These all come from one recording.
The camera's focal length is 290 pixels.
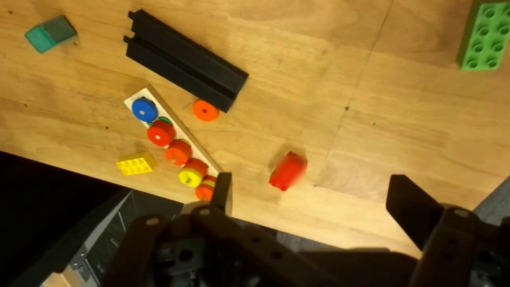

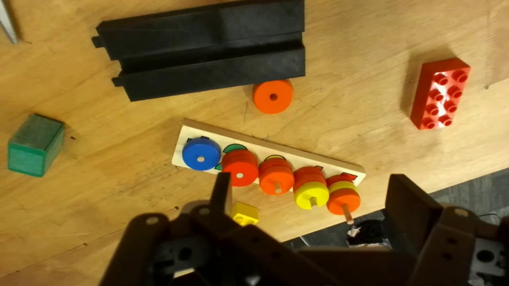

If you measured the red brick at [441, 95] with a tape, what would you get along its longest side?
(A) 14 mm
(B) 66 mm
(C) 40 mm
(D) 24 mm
B
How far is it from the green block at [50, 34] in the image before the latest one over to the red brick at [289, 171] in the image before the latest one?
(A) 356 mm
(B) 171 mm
A
